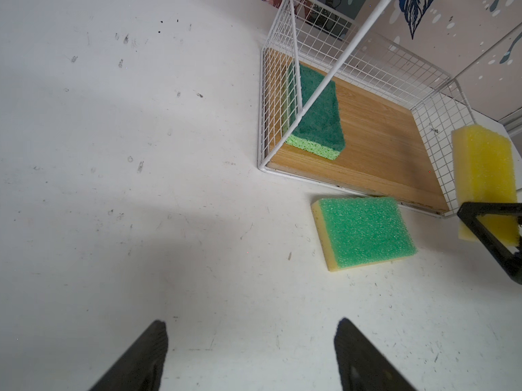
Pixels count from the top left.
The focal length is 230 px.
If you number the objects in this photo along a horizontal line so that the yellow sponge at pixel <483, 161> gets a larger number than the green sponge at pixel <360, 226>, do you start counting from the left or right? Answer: left
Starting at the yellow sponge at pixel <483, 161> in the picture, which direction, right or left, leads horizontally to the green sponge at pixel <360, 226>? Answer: left
